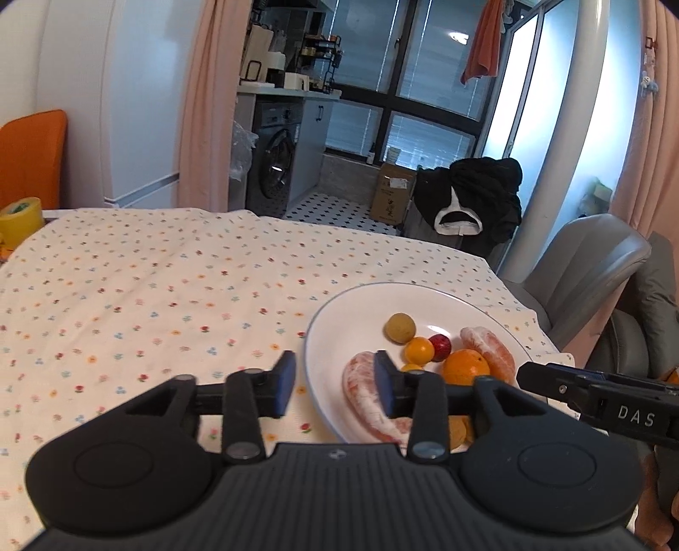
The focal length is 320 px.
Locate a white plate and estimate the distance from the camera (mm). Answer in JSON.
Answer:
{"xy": [340, 322], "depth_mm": 260}

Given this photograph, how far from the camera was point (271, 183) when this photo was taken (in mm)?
1802

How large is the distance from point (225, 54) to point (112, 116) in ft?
1.637

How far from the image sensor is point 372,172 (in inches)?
101.19

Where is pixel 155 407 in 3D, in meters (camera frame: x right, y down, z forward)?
(-0.054, 0.037, 0.078)

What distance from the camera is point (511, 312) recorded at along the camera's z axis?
363 millimetres

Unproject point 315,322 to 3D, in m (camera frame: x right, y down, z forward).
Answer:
(-0.016, 0.030, 0.237)

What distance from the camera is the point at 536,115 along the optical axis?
1190 millimetres

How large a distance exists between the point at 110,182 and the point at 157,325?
2.495ft

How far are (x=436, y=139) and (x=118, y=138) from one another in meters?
2.443

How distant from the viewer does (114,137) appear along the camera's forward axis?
0.655 metres

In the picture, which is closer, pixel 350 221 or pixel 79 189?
pixel 79 189

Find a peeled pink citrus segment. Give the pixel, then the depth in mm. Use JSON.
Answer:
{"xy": [365, 394], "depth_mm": 205}

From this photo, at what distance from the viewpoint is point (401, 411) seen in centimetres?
9.5

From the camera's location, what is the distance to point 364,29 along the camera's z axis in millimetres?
2088

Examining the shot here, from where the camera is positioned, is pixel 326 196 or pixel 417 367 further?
pixel 326 196

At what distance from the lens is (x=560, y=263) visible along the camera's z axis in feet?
3.151

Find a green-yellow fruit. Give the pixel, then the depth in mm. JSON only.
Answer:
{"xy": [400, 327], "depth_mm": 275}

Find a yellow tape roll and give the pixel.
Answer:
(19, 221)

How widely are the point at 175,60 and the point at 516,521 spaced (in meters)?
1.171

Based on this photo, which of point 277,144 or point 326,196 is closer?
point 277,144
